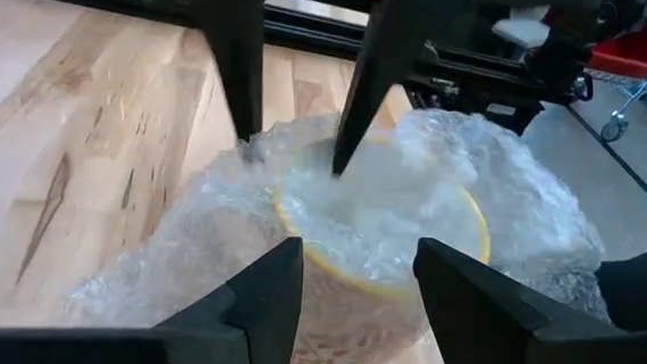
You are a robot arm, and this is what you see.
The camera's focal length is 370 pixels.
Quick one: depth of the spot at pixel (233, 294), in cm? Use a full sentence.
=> Measured from the camera, the spot at pixel (233, 294) is 6.9 cm away.
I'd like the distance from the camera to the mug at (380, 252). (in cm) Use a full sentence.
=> The mug at (380, 252) is at a depth of 12.7 cm.
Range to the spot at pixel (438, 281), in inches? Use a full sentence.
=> Relative to the camera, the spot at pixel (438, 281) sits at a depth of 3.5 in.
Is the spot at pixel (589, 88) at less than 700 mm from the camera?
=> Yes.
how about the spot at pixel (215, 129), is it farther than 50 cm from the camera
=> No.
